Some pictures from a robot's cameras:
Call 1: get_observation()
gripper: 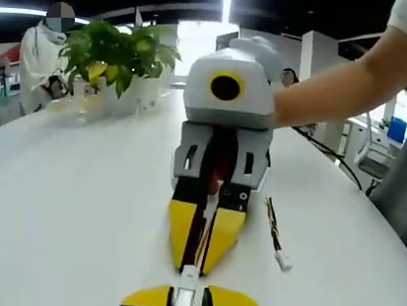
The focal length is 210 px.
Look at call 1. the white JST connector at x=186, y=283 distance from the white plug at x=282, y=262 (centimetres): 7.8
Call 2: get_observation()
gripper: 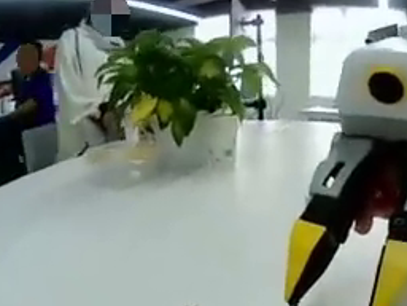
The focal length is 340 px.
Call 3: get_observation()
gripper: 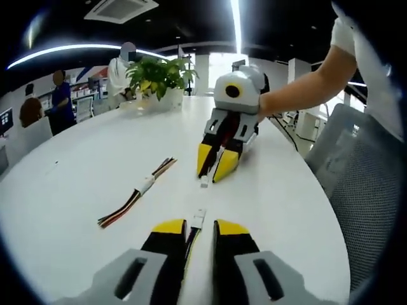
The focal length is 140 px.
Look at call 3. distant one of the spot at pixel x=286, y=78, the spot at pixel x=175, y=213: spot at pixel x=286, y=78
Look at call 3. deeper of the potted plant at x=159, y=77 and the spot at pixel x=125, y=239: potted plant at x=159, y=77
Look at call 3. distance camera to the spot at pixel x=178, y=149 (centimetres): 26.5
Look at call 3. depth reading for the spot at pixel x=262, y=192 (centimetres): 16.2
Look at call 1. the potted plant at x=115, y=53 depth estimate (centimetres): 48.6
